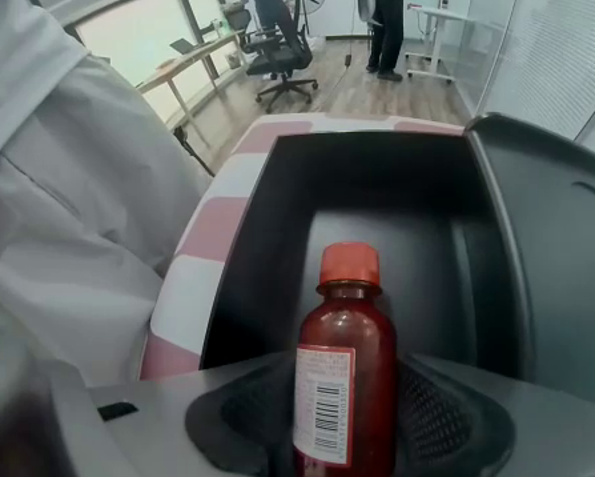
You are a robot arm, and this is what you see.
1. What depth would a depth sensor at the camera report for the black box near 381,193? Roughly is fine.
Roughly 16 centimeters.
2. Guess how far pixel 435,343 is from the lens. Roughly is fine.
Roughly 10 centimeters.
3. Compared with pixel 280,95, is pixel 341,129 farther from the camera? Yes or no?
No.
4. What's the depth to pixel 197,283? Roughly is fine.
Roughly 16 centimeters.
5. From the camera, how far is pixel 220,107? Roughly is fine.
Roughly 187 centimeters.
